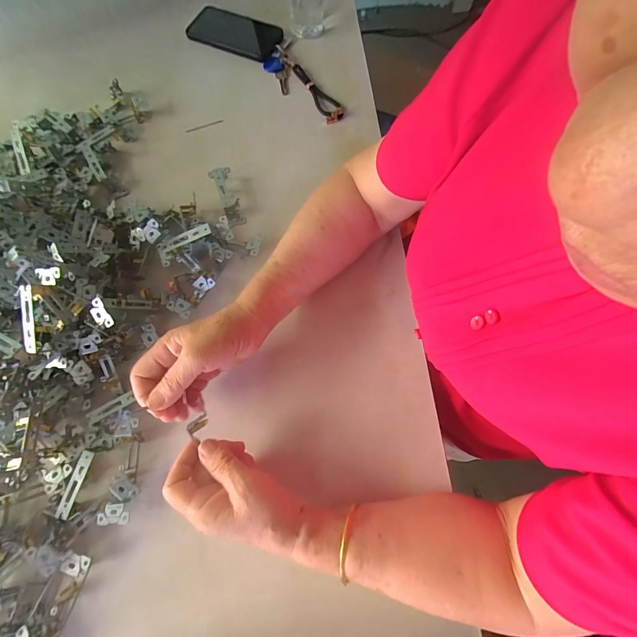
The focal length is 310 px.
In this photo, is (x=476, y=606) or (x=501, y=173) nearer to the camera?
(x=501, y=173)

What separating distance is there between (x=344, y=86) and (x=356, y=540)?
2.110 feet

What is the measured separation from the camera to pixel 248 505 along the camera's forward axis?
266 mm

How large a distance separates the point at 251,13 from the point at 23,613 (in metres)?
1.023

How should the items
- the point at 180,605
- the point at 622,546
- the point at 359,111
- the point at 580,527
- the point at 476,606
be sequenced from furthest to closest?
the point at 359,111
the point at 180,605
the point at 476,606
the point at 580,527
the point at 622,546

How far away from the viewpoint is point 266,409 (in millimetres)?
376

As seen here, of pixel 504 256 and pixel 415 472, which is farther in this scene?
pixel 415 472

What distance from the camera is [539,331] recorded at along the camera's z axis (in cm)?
22.1

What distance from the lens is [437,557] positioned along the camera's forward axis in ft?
0.903

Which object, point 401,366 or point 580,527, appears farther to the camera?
point 401,366

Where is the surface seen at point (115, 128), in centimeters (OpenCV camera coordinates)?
(-31.9, -29.8, 48.8)

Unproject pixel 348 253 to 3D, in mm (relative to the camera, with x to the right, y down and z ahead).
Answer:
(37, -81, 392)

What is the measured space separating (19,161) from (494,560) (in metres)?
0.743

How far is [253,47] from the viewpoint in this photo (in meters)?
0.533

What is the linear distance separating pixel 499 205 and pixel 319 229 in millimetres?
178

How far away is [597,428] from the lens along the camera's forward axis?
0.653ft

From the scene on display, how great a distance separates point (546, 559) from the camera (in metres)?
0.242

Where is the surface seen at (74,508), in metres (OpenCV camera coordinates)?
(-0.271, 0.211, 0.342)

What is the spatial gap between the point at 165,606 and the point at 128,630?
41mm

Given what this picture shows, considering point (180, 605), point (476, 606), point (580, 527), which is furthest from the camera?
point (180, 605)

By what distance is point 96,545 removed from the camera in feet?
1.103

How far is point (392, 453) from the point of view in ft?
1.177

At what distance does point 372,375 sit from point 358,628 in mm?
254
